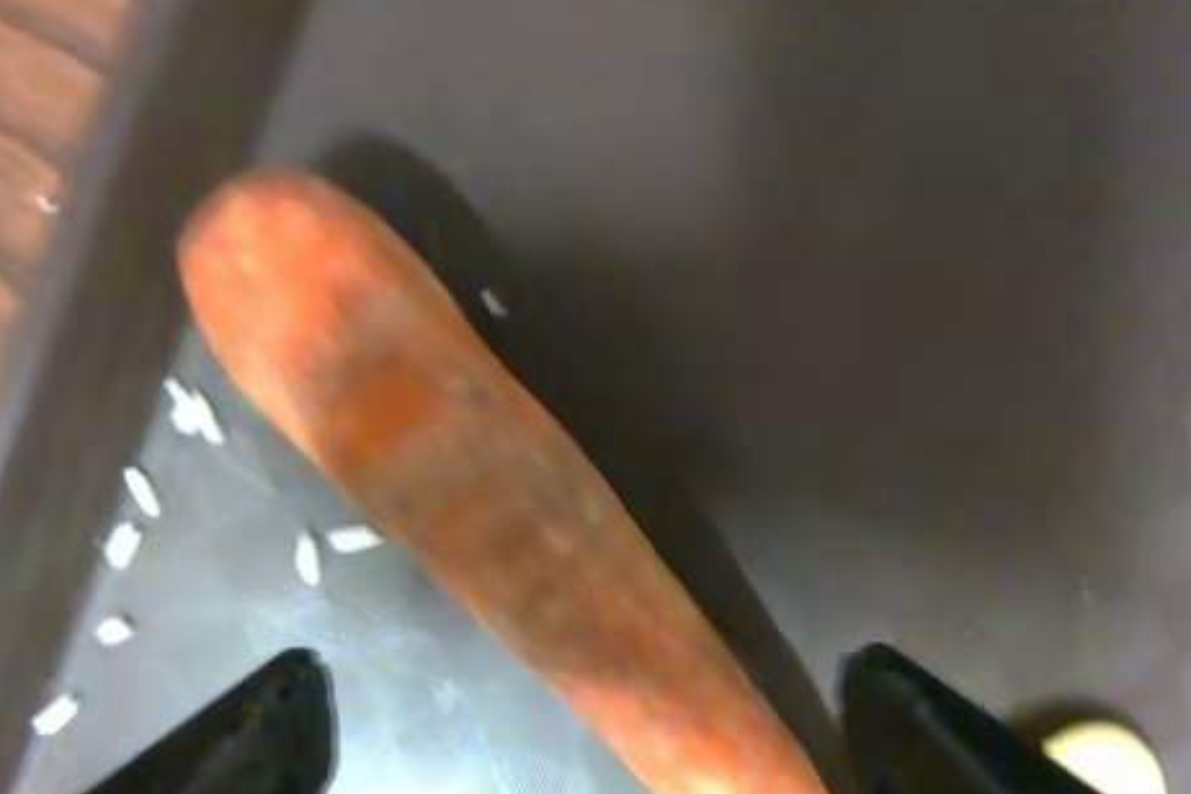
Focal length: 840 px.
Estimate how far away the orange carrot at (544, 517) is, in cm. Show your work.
True span ≈ 2.3 cm
Endpoints: (460, 602), (593, 469)
Span in the image = √((593 - 460)² + (602 - 469)²) = 188 px
Depth = focal length · true span / span in the image = 840 · 2.3 / 188 = 10.3 cm
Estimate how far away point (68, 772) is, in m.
0.124
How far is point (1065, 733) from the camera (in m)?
0.126
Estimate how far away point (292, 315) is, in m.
0.093
